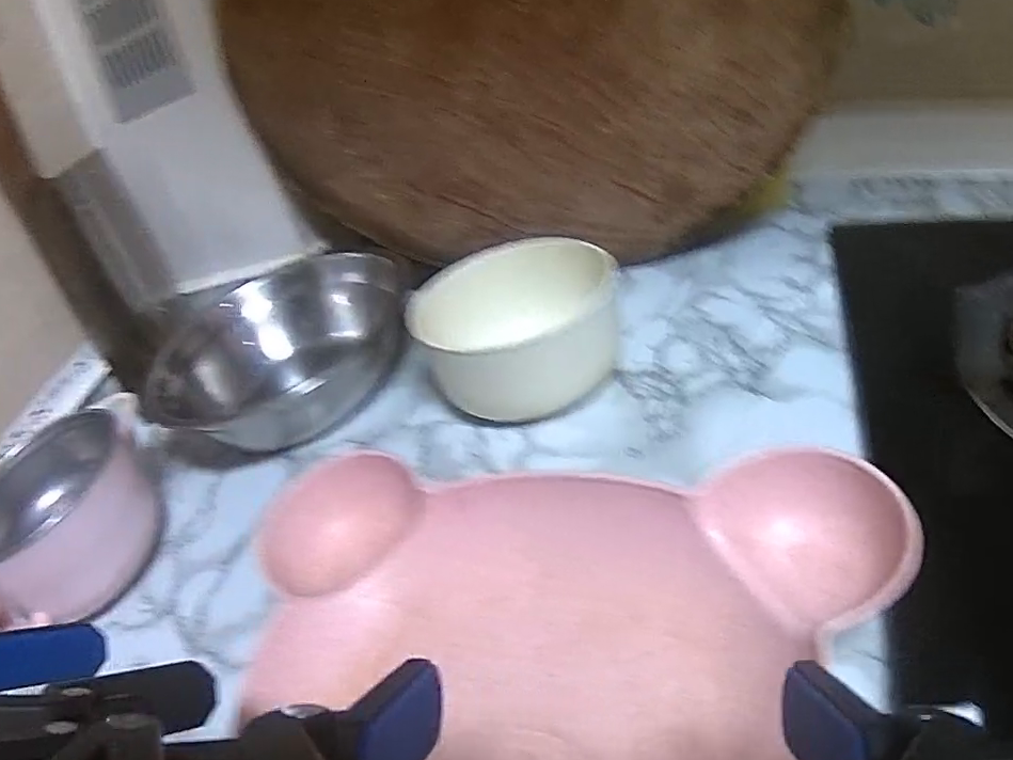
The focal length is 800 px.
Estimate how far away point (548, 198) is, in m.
0.482
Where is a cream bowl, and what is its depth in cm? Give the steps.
Position in the image: (556, 351)
Edges: (432, 374), (616, 283)
Span in the image = sqrt((616 - 432)^2 + (374 - 283)^2) = 205 px
Actual span ≈ 10.4 cm
Distance from the camera = focal length * actual span / span in the image = 800 * 10.4 / 205 = 40.6 cm
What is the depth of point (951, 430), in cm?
34.3
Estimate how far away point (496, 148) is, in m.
0.459
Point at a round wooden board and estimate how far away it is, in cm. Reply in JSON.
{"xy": [515, 0], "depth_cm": 38.8}
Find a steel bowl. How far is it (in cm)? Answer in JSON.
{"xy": [271, 366], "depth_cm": 49.8}
